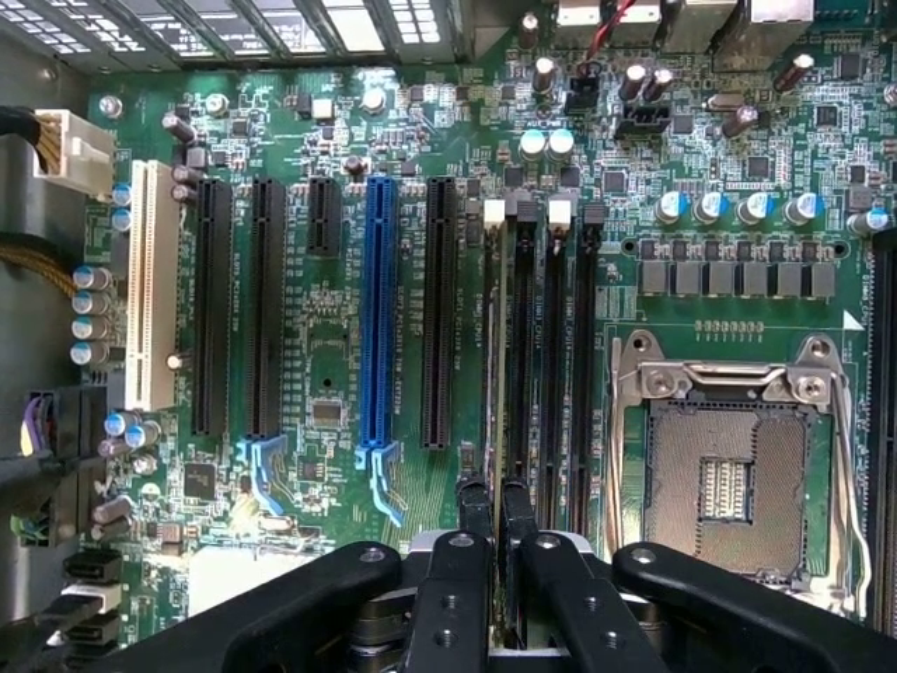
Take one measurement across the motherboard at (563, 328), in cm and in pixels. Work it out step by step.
Actual size ≈ 26.3 cm
Opposite edges: (109, 344), (872, 318)
Apparent size = √((872 - 109)² + (344 - 318)²) = 763 px
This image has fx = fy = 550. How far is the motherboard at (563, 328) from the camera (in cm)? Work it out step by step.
Distance = focal length × actual size / apparent size = 550 × 26.3 / 763 = 19.0 cm
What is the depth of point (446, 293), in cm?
18.5
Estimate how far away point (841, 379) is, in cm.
17.3
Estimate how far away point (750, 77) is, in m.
0.18
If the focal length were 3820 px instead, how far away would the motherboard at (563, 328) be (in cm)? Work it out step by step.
Distance = focal length × actual size / apparent size = 3820 × 26.3 / 763 = 131.7 cm
